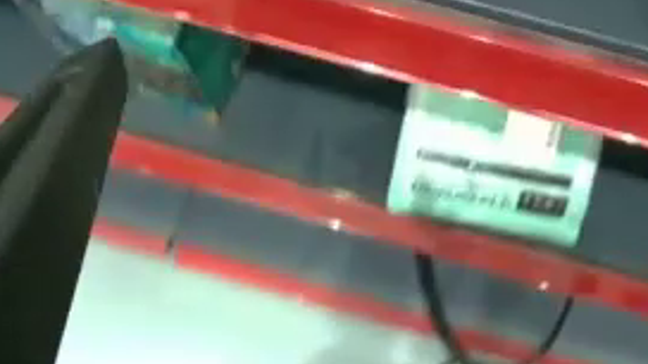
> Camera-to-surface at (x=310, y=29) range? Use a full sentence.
From the viewpoint of this photo, the surface at (x=310, y=29) is 36.7cm away.
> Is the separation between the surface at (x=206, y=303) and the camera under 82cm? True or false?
false
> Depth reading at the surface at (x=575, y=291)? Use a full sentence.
The range from the camera to the surface at (x=575, y=291) is 73.3cm.
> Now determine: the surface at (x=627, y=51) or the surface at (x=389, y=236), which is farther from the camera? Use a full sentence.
Ranking the surface at (x=627, y=51) and the surface at (x=389, y=236) by depth, the farther comes out as the surface at (x=389, y=236).
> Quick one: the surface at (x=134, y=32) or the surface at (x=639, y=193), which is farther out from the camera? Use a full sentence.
As for the surface at (x=639, y=193) and the surface at (x=134, y=32), the farther away is the surface at (x=639, y=193).
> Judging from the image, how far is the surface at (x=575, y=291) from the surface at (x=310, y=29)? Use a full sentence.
The surface at (x=575, y=291) and the surface at (x=310, y=29) sit about 47.3cm from each other.
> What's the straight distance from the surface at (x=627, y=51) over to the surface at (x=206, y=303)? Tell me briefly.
Straight-line distance, the surface at (x=627, y=51) to the surface at (x=206, y=303): 97.6cm.
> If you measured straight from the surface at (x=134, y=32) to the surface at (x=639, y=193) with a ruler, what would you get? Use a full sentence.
A string stretched from the surface at (x=134, y=32) to the surface at (x=639, y=193) would measure 47.9cm.
